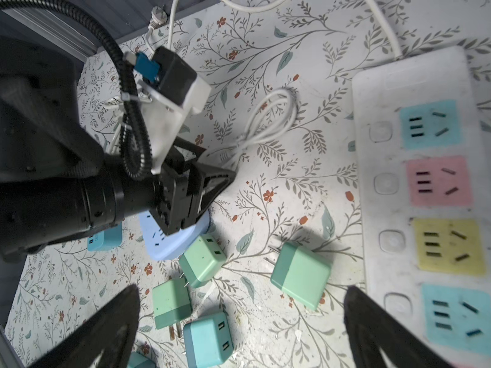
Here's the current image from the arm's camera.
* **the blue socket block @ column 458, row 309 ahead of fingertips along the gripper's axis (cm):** 2.0
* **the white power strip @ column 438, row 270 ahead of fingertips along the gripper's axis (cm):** 3.7
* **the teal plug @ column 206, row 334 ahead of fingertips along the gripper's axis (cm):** 6.5
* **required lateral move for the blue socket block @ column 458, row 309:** right
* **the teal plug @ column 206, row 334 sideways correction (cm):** left by 3.5
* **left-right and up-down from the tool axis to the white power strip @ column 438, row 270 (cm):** right by 13.6; down by 2.8
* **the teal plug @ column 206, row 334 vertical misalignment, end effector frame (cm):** down by 14.8
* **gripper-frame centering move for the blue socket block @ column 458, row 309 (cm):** right by 14.1; down by 4.3
